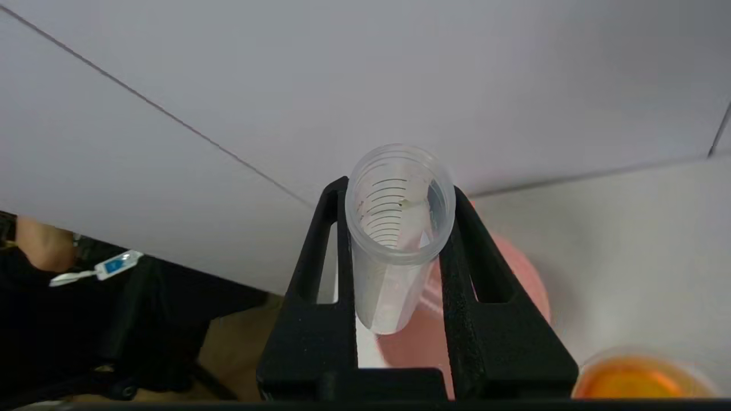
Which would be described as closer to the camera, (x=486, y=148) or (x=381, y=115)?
(x=381, y=115)

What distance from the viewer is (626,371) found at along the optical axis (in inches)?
11.39

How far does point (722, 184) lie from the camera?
305 millimetres

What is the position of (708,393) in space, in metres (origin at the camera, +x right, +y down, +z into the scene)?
(0.250, 0.137, 0.265)

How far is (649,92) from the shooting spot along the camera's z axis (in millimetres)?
253

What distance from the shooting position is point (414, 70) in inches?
9.89

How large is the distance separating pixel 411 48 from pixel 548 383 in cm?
21.6

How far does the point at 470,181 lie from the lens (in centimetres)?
38.5

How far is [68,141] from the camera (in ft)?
1.13

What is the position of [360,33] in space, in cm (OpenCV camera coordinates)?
(-0.1, -10.5, 22.7)

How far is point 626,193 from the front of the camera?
0.34 metres

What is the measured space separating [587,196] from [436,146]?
0.529ft

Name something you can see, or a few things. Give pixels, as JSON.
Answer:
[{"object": "emptied clear test tube", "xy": [393, 228]}]

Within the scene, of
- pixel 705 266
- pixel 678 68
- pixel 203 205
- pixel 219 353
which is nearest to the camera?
pixel 678 68

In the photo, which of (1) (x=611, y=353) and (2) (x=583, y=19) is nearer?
(2) (x=583, y=19)

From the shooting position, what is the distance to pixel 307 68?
256 mm

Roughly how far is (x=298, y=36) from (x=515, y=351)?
0.730 feet

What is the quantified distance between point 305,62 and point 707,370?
366mm
